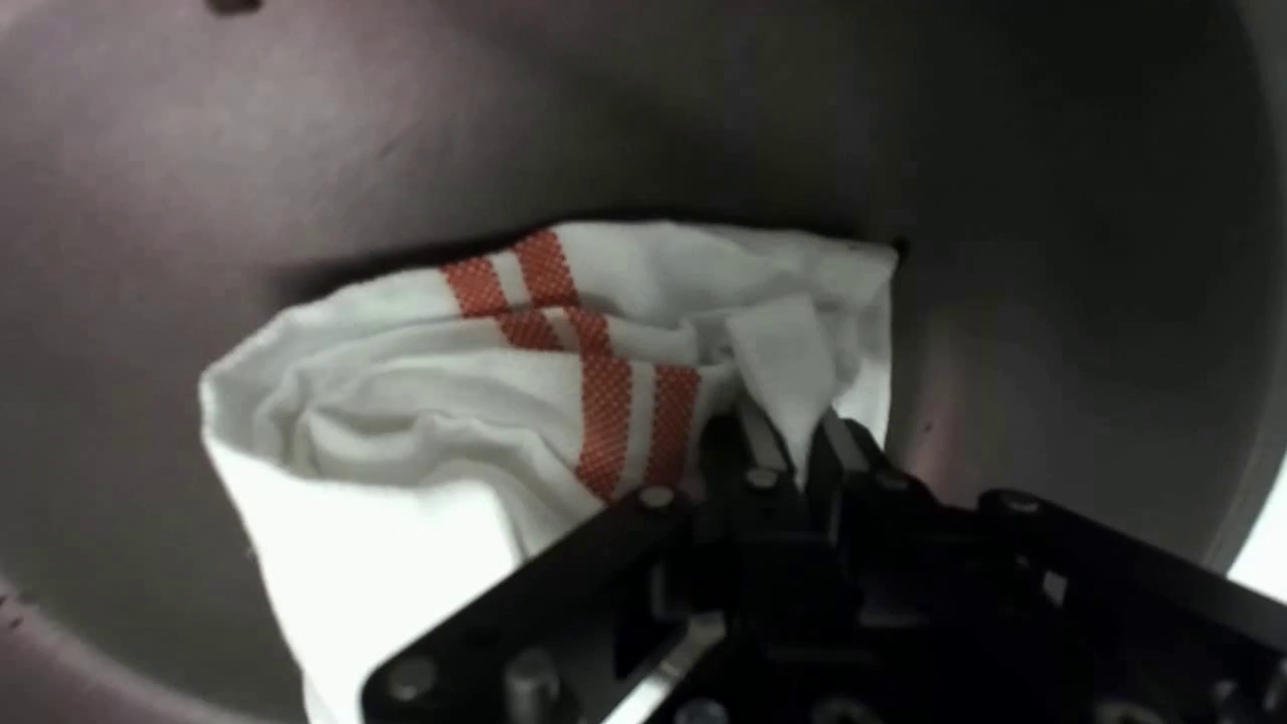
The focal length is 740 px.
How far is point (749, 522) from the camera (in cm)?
11.5
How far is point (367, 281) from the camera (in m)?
0.156
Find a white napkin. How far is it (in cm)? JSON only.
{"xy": [457, 400], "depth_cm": 15.4}
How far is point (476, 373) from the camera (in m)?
0.153
